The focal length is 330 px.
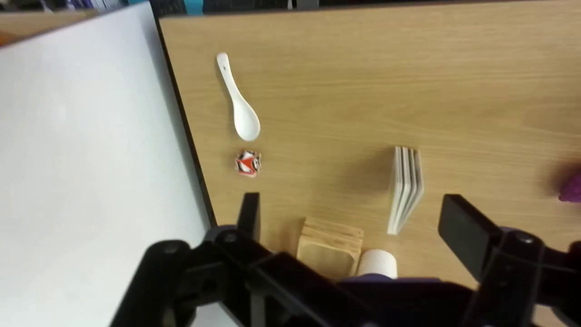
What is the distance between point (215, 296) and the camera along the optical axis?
11.5cm

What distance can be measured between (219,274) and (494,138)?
472 millimetres

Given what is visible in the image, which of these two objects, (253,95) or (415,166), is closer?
(415,166)

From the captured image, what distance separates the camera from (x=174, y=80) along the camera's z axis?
0.604m

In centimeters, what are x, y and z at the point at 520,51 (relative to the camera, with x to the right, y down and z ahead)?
(27.2, -13.5, 39.5)

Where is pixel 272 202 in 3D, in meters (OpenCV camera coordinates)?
(-0.036, 0.074, 0.663)

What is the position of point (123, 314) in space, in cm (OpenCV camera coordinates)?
(-4.1, 3.6, 8.1)

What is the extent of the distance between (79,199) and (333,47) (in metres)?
0.405

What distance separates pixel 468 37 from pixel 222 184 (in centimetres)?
48.1

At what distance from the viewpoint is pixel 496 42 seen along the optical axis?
0.396 meters

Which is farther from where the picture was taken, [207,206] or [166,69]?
[207,206]

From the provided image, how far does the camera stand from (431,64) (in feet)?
1.409

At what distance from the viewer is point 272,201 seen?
0.661 m

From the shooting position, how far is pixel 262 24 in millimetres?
458

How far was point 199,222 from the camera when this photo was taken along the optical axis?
0.761m

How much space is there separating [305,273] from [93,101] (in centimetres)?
49.1

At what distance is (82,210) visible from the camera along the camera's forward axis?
0.465m

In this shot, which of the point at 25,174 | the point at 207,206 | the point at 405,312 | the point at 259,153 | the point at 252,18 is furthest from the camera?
the point at 207,206

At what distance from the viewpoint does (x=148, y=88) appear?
1.869ft

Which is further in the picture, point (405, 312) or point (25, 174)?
point (25, 174)

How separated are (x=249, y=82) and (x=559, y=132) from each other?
430 mm

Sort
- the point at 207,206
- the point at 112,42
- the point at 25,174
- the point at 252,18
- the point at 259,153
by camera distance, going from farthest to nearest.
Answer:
the point at 207,206
the point at 259,153
the point at 112,42
the point at 252,18
the point at 25,174

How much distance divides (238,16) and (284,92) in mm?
125
